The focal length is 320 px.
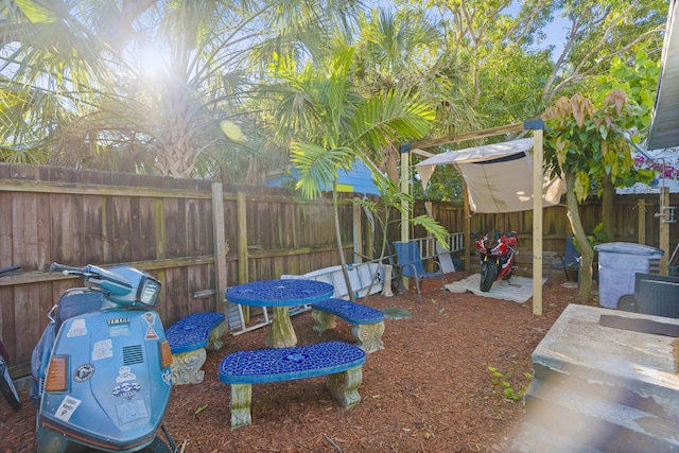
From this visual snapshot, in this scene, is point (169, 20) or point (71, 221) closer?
point (71, 221)

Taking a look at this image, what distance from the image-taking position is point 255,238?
365 centimetres

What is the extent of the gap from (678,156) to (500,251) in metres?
4.95

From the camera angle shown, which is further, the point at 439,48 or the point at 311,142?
the point at 439,48

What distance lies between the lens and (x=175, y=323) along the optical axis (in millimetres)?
2844

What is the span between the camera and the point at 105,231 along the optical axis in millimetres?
2562

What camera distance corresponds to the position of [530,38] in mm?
8570

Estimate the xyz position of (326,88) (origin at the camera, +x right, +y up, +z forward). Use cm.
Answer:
(-14, 148, 344)

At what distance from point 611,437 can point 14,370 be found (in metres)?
3.57

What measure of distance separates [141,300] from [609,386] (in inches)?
94.3

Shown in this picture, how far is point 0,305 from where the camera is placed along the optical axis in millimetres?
2131

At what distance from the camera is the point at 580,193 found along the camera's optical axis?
4.36 m

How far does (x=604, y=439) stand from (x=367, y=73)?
17.6 feet

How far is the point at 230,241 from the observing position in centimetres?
341

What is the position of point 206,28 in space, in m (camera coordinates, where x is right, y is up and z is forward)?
(-1.41, 2.10, 3.38)

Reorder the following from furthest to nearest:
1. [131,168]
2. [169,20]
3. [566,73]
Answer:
[566,73] → [131,168] → [169,20]

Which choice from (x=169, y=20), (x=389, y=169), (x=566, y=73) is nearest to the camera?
(x=169, y=20)

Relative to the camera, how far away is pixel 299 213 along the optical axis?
13.7ft

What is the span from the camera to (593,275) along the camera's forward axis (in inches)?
219

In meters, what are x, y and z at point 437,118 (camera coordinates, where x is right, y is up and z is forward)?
(1.77, 1.96, 5.79)

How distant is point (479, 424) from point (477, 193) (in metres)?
5.19

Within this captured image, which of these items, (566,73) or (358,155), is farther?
(566,73)

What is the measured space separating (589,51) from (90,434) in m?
10.8
